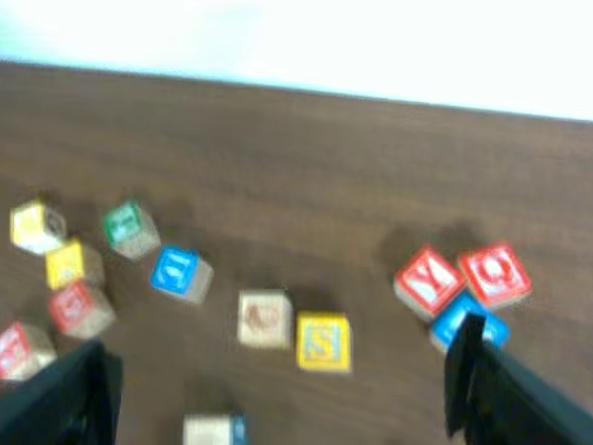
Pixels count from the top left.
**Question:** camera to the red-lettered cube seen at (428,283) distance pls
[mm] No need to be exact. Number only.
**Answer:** 258

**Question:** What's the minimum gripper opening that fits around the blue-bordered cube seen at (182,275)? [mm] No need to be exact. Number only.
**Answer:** 42

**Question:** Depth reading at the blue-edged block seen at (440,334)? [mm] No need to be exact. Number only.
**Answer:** 245

